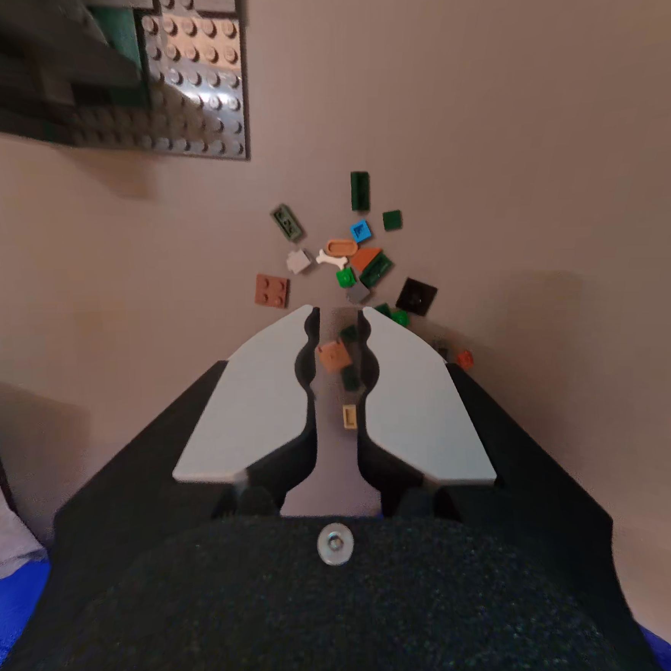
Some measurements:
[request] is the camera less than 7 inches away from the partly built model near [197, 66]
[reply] yes
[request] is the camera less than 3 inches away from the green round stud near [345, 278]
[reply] no
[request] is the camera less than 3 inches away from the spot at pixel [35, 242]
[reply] no
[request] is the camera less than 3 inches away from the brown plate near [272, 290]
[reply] no
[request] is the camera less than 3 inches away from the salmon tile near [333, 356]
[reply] no
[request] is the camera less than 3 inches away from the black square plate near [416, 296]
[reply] no
